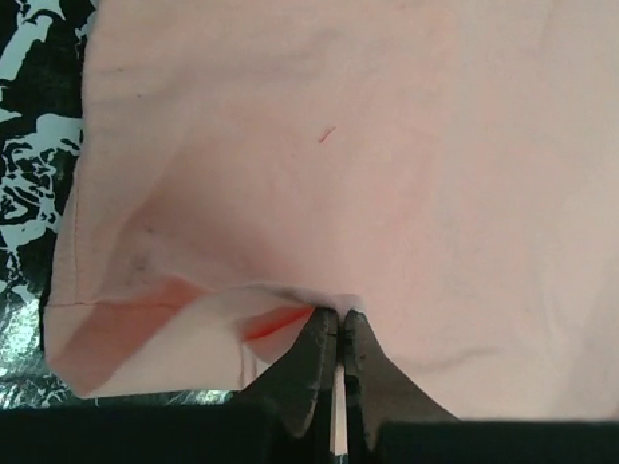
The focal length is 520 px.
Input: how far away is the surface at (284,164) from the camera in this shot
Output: 23 cm
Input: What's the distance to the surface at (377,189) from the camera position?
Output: 26 cm
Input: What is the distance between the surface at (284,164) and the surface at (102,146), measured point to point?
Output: 7 cm
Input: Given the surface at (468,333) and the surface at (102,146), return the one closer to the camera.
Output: the surface at (102,146)
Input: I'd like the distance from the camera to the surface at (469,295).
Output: 32 cm
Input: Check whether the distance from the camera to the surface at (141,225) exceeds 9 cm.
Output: yes
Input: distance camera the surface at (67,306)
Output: 19 cm
